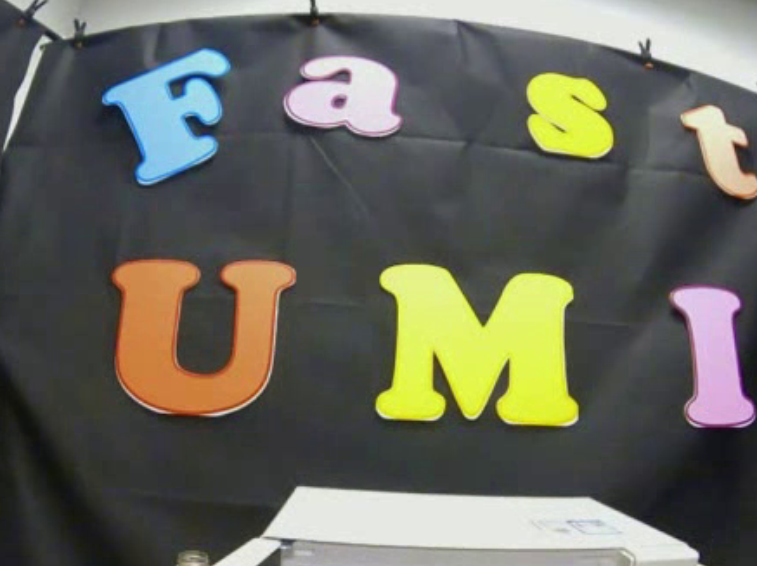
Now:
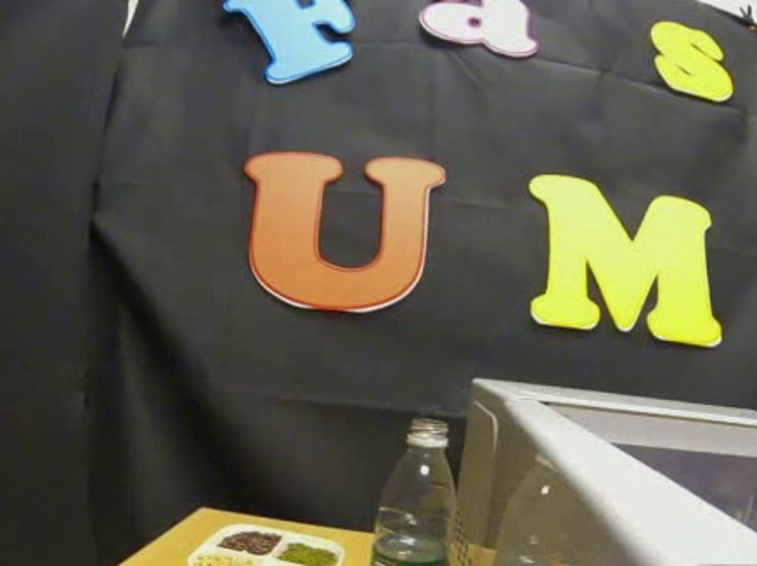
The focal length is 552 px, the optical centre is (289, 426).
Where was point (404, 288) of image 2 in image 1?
[254, 391]
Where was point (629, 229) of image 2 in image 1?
[481, 313]
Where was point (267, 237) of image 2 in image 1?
[131, 346]
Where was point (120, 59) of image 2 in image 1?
[4, 162]
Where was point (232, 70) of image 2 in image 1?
[106, 170]
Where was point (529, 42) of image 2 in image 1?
[392, 118]
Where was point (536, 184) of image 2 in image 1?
[386, 276]
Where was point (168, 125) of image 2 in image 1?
[45, 234]
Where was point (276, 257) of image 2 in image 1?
[138, 365]
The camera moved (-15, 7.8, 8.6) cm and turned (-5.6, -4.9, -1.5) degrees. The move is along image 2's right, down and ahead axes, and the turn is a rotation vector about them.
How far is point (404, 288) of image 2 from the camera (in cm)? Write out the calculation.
Match in image 1: (254, 391)
Lens distortion: too large to triangulate
Estimated depth ≈ 79.3 cm
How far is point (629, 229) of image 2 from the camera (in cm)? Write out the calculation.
Match in image 1: (481, 313)
Lens distortion: too large to triangulate
Estimated depth ≈ 73.4 cm
